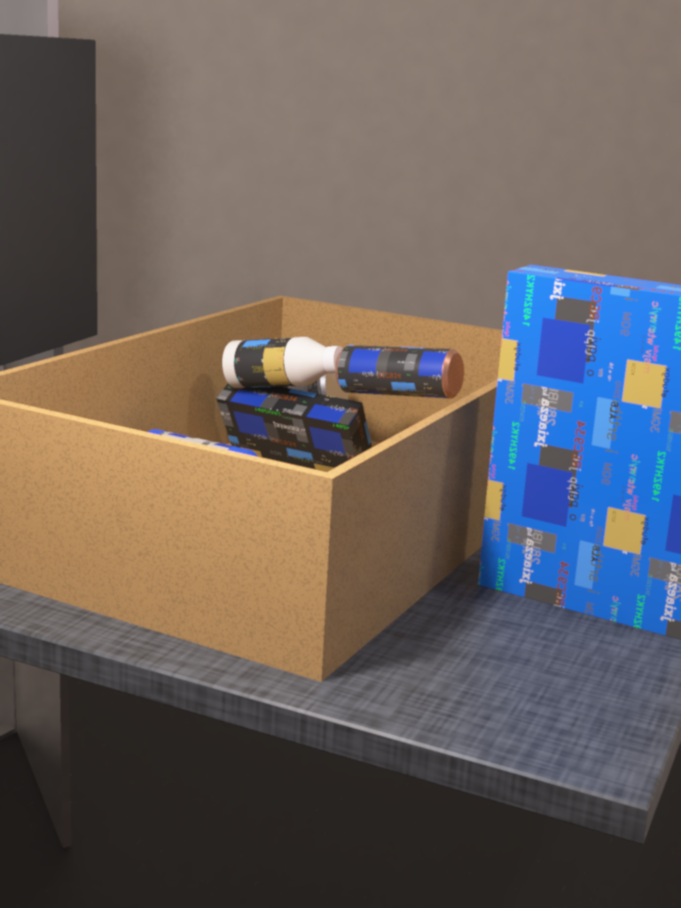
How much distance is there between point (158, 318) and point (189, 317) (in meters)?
0.090

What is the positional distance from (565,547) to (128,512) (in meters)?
0.392

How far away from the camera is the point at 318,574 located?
94.2cm

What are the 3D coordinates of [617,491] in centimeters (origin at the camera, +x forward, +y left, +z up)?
(106.9, -24.2, -3.3)

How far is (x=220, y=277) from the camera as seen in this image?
140.22 inches

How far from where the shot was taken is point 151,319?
3.564 m

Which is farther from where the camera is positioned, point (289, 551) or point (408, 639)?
point (408, 639)

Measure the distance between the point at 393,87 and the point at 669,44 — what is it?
0.834 m

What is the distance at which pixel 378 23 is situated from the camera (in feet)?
11.220

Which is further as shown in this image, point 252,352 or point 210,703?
point 252,352

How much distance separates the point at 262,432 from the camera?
143.0 centimetres

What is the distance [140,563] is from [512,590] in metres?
0.352

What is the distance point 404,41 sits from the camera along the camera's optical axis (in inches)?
135.75

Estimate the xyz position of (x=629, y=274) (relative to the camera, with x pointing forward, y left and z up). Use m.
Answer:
(3.790, -0.893, 0.555)

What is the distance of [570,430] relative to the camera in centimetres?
107.8

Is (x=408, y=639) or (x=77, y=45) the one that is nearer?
(x=408, y=639)

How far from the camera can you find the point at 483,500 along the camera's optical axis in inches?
48.64
